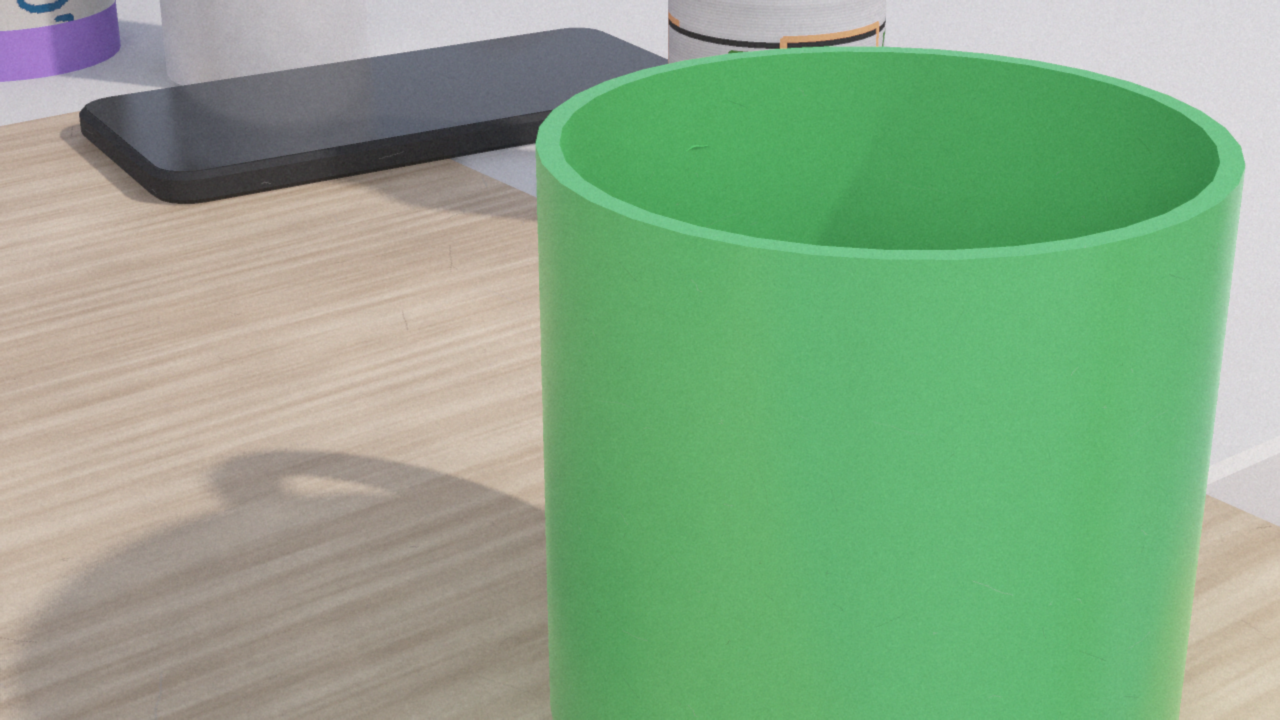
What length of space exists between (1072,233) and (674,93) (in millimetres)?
61

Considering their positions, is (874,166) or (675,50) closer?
(874,166)

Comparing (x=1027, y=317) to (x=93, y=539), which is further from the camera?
(x=93, y=539)

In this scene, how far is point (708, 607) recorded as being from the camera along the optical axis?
24.2cm

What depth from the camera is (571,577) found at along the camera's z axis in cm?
26.2

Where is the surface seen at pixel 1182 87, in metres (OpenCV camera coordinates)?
(0.155, -0.078, 0.579)

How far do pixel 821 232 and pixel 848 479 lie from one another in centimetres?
8.5

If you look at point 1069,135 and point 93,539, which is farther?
point 93,539

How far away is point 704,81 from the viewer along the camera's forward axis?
11.45 inches

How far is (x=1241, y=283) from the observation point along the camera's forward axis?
439 millimetres

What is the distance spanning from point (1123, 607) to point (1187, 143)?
0.063 m

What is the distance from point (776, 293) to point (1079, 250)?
0.109 ft

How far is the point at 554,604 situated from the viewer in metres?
0.272

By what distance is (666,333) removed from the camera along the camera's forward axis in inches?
9.11

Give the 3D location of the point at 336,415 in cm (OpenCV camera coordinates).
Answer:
(-5.7, 1.0, 37.9)

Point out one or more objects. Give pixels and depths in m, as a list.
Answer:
- mug (877,393): 0.223 m

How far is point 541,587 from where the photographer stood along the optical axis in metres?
0.320

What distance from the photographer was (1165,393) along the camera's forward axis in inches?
9.30
